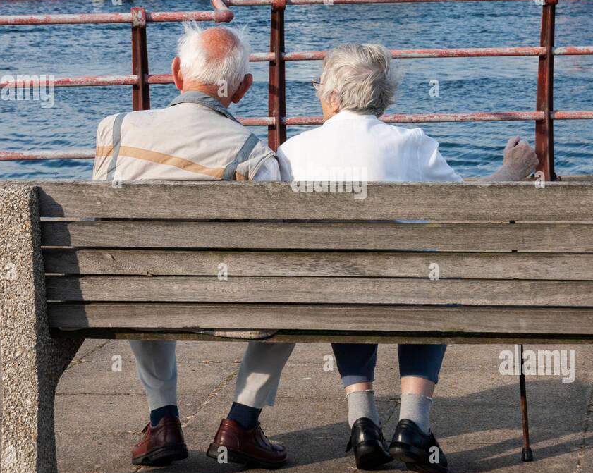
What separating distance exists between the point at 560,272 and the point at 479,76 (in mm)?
20861

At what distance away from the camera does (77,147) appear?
17.7 meters

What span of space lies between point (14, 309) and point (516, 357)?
2257mm

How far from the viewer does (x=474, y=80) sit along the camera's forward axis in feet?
77.0

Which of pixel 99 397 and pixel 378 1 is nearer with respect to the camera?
pixel 99 397

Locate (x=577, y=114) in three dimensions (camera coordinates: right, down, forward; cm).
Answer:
(171, -74, 791)

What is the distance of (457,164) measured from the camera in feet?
52.0

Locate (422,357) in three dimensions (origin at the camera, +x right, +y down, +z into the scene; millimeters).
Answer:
(386, 371, 3999)

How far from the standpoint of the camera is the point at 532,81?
23.1 m

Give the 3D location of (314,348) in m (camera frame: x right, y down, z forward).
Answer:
(0.08, 0.46, 5.41)

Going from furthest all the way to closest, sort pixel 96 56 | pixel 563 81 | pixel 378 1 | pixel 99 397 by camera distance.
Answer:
pixel 96 56 → pixel 563 81 → pixel 378 1 → pixel 99 397

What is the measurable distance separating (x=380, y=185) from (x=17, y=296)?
1044 mm

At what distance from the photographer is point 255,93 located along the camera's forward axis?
23.0 m

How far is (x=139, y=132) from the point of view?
391 cm

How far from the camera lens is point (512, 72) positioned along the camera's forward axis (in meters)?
24.2

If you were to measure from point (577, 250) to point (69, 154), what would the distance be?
468 centimetres

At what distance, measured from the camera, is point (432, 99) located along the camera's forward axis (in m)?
21.9

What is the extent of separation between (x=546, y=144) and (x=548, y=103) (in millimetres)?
279

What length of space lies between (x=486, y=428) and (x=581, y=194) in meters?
1.33

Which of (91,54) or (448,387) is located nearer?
(448,387)

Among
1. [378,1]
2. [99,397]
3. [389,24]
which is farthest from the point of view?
[389,24]

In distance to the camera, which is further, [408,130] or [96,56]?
[96,56]

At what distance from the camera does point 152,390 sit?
4143 millimetres
